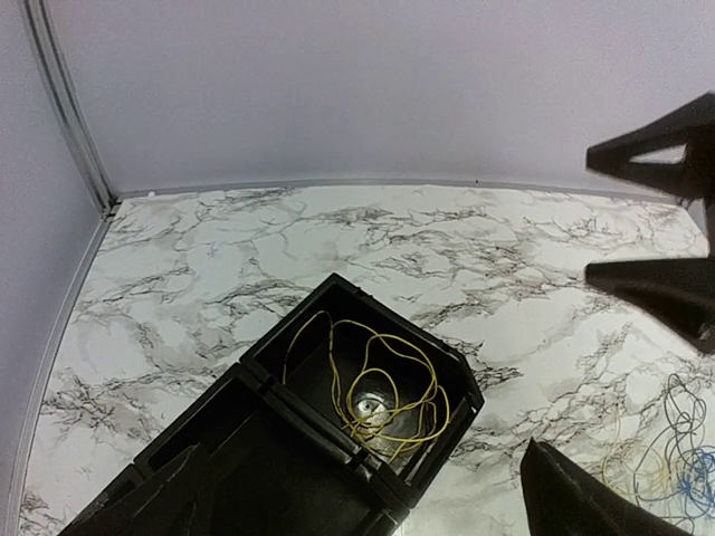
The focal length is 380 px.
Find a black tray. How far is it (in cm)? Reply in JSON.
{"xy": [359, 304], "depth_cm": 33.4}
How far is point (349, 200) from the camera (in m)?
0.54
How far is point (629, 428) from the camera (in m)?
0.33
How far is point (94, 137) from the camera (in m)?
0.47
